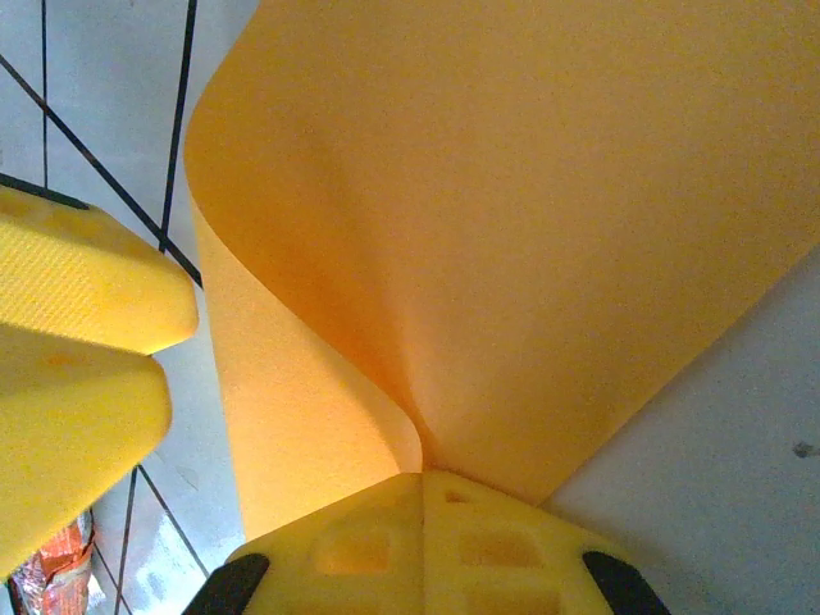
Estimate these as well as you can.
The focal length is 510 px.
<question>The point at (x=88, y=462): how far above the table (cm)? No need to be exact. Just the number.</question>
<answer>5</answer>
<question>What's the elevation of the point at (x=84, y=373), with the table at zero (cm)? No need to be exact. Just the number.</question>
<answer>5</answer>
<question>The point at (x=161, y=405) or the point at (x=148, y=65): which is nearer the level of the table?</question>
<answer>point at (x=148, y=65)</answer>
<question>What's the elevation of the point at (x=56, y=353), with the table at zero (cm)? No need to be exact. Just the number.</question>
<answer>5</answer>
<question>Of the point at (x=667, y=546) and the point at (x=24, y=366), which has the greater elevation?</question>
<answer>point at (x=24, y=366)</answer>
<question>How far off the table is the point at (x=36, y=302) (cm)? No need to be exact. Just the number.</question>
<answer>4</answer>
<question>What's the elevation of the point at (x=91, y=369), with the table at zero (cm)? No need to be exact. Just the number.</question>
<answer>5</answer>
